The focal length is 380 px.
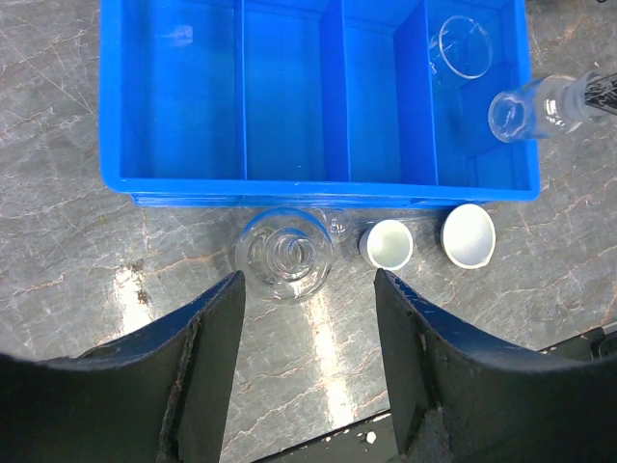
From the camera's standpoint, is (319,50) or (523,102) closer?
(523,102)

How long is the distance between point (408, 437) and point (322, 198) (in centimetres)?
21.3

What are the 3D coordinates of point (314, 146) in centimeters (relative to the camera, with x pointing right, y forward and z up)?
(0.1, 35.7, 8.2)

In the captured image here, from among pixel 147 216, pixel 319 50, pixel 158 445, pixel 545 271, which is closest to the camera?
pixel 158 445

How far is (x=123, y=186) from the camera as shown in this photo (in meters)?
0.231

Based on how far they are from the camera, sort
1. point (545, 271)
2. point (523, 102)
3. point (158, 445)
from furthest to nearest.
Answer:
point (545, 271) > point (523, 102) > point (158, 445)

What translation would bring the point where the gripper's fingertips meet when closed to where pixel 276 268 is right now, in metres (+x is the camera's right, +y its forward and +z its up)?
(-0.026, 0.130, -0.008)

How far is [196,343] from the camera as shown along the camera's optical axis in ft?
0.289

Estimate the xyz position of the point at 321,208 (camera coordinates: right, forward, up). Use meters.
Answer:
(0.007, 0.357, 0.023)

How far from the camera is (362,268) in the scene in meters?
0.367

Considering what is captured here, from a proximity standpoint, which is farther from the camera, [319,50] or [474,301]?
[474,301]

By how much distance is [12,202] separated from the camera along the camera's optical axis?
0.286 m

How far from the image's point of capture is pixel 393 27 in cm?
38.2

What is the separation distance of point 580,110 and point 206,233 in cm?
29.6

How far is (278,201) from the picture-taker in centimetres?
30.4

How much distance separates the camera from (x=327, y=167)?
353 millimetres

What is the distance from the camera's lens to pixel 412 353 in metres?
0.094

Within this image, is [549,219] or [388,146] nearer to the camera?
[388,146]

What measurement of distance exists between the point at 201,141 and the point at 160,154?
0.120 feet

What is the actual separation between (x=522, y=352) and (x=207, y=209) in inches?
11.48

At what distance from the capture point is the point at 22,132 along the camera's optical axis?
0.956 ft

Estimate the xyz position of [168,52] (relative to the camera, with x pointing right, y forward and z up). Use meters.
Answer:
(-0.127, 0.327, 0.158)

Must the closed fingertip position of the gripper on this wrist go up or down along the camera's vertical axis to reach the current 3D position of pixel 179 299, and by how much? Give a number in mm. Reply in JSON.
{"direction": "down", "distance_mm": 37}

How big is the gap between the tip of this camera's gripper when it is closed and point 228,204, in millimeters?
193

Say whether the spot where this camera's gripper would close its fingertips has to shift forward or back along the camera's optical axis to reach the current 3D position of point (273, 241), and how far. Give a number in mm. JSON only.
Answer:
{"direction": "forward", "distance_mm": 132}

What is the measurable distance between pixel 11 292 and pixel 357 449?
0.317m

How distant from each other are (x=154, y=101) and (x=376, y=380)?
0.323 metres
